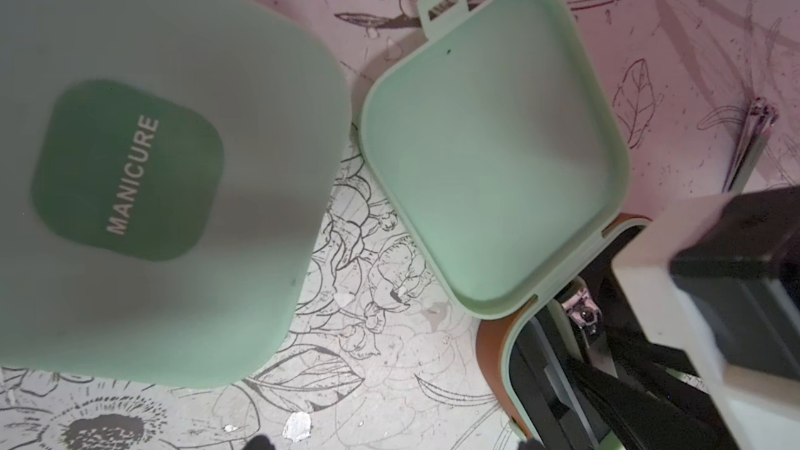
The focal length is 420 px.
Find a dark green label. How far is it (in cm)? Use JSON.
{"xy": [127, 174], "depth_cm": 11.2}
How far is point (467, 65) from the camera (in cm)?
17.3
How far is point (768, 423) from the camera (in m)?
0.104
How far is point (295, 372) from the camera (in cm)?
16.8
